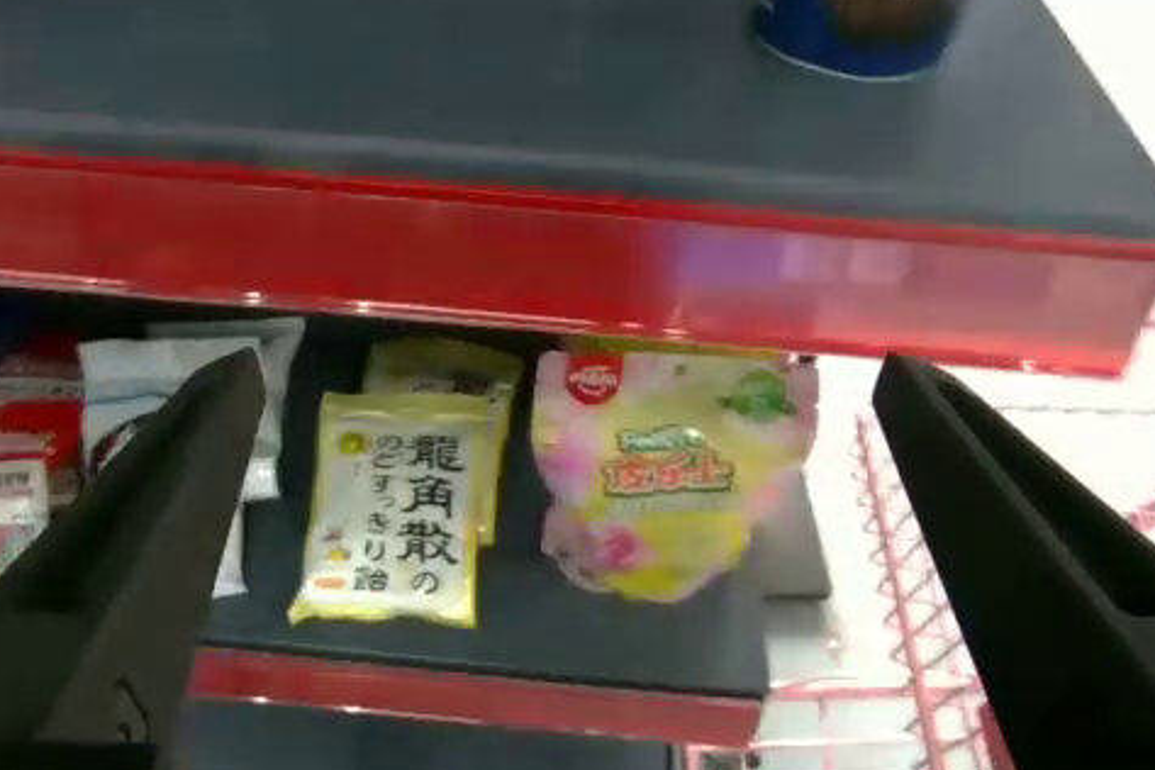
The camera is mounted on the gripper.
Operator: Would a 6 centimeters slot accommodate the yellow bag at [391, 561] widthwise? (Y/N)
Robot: N
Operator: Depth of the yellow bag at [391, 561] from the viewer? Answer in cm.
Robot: 58.4
